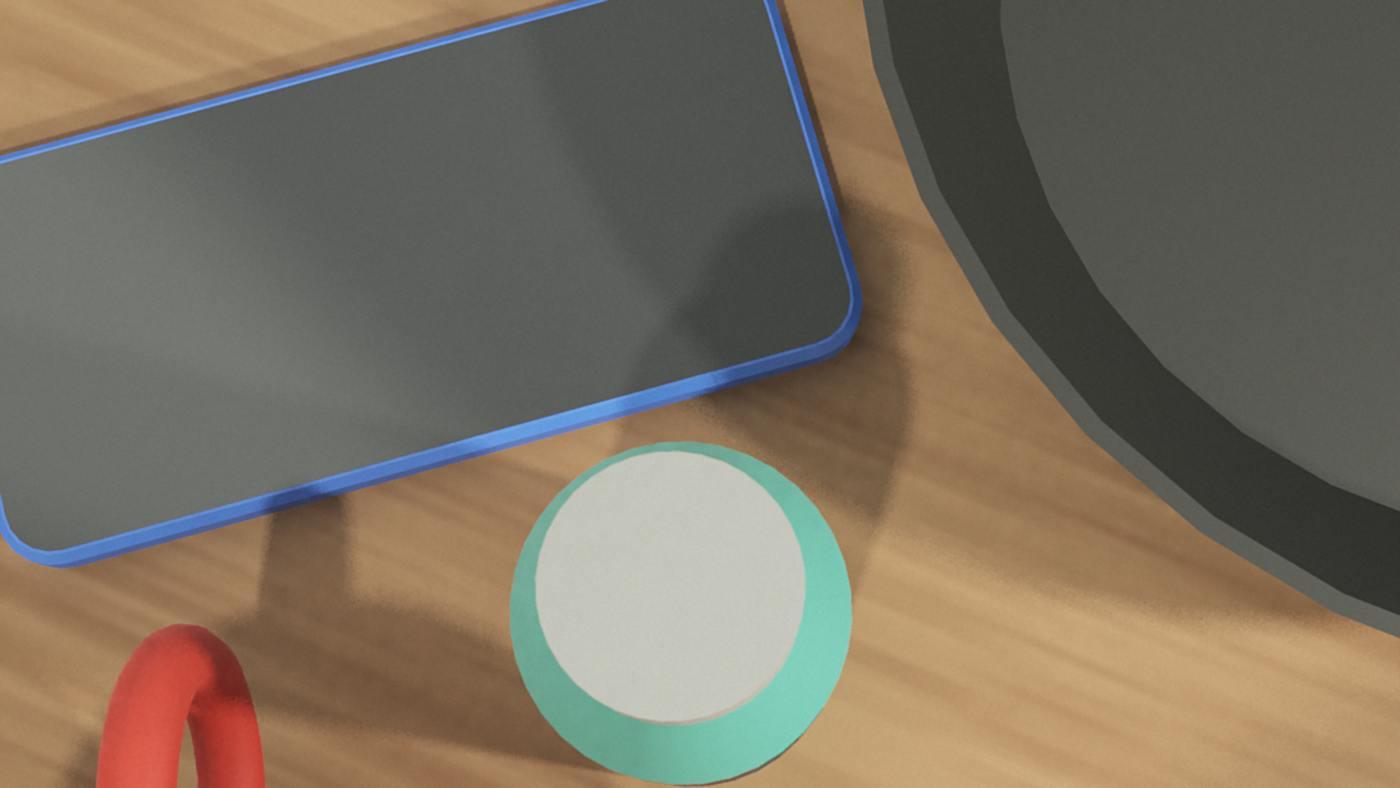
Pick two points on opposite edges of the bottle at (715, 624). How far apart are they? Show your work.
Actual size ≈ 4.2 cm
Edge pixels: (519, 559), (842, 666)
Size in pixels = √((842 - 519)² + (666 - 559)²) = 340 px
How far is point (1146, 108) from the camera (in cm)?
33.9
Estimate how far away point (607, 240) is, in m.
0.333
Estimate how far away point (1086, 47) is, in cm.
34.1
